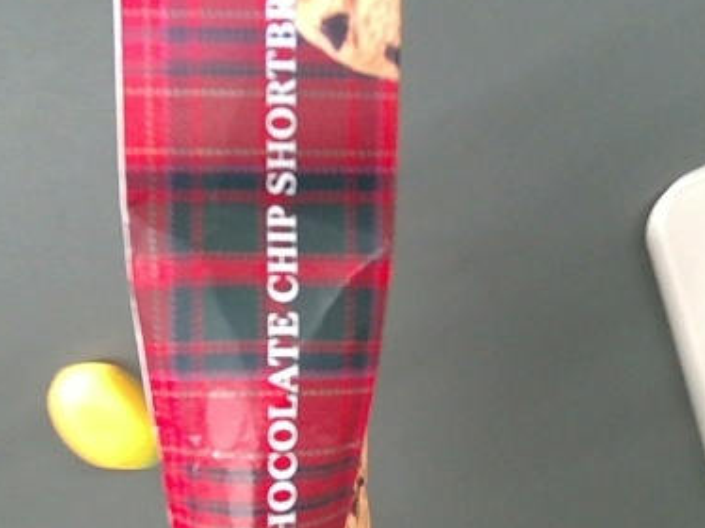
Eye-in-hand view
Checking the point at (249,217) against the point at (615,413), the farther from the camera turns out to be the point at (615,413).
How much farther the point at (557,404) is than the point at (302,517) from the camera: 0.446 metres.
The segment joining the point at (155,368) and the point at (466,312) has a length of 0.445 metres.
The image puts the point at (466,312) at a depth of 0.525 metres.
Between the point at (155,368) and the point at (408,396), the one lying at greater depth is the point at (408,396).
